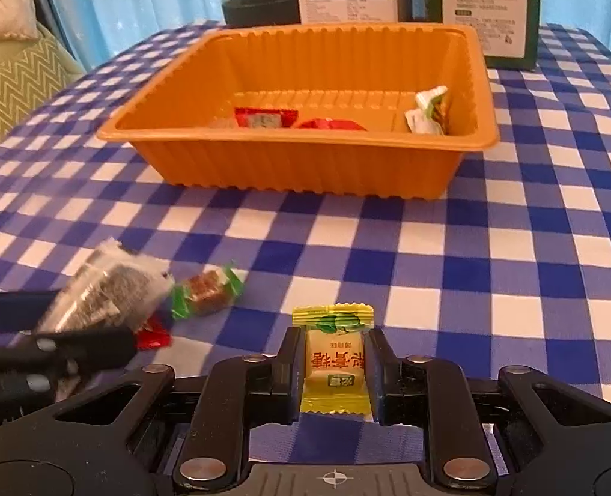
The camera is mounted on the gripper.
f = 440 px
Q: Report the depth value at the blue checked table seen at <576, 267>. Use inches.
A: Estimated at 9.1 inches.
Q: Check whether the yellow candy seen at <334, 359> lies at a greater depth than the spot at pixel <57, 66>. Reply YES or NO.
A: NO
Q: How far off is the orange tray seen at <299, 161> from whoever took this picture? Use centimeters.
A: About 28.6 centimeters.
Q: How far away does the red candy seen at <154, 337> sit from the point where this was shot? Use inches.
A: Maybe 9.2 inches.
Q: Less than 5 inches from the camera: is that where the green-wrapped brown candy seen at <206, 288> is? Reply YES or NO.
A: NO
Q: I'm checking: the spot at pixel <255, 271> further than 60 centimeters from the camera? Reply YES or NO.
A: NO
